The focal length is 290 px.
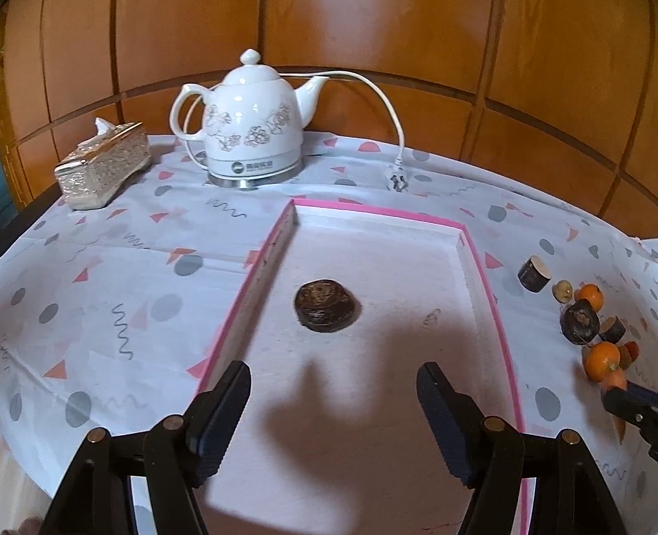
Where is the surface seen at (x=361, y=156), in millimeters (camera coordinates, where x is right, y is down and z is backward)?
(55, -192, -467)

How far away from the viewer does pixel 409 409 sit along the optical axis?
0.531ft

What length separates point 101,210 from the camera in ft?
1.15

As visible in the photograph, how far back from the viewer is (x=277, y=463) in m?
0.13

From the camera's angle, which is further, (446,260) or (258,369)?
(446,260)

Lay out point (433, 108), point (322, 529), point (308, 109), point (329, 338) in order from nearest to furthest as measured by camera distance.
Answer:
point (322, 529) < point (329, 338) < point (308, 109) < point (433, 108)

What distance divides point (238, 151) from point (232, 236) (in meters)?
0.14

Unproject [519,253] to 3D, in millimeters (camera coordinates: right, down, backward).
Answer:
(251, -23, -318)

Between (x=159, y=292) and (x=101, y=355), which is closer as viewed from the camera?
(x=101, y=355)

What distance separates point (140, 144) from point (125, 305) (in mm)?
378

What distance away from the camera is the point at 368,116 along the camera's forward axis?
1.482ft

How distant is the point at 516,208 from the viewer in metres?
0.41

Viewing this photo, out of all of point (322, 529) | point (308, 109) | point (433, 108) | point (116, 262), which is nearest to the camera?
point (322, 529)

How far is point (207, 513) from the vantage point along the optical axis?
0.10m

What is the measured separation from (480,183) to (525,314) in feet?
0.99

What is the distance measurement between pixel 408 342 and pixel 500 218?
0.28 meters

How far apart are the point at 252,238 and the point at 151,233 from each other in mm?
134

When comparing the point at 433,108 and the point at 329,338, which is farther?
the point at 433,108

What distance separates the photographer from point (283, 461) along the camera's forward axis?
13.3cm

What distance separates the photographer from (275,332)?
0.20 meters

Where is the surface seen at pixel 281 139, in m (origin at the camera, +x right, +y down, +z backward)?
(-0.065, -0.175, -0.360)

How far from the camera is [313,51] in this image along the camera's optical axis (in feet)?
1.27

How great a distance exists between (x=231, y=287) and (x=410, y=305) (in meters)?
0.15
